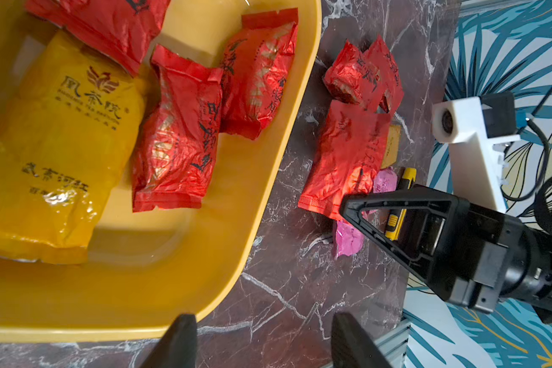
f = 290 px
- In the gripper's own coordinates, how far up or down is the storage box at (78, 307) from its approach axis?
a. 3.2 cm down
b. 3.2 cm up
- a.
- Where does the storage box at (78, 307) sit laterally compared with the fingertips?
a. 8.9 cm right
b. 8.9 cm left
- b.
